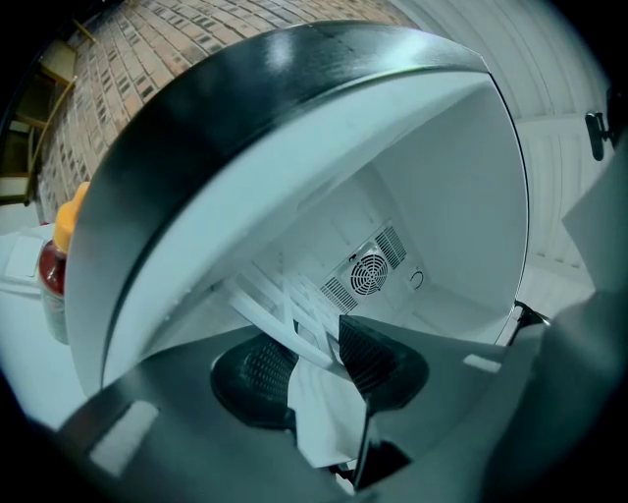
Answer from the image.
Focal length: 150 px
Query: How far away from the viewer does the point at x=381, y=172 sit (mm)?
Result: 231 millimetres
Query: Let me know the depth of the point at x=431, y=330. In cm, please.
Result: 24.1 centimetres
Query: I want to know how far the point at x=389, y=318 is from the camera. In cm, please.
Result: 31.3 centimetres
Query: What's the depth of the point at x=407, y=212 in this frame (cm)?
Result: 25.0 centimetres
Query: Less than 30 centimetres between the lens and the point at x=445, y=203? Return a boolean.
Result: true
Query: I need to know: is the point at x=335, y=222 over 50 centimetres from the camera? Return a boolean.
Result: false
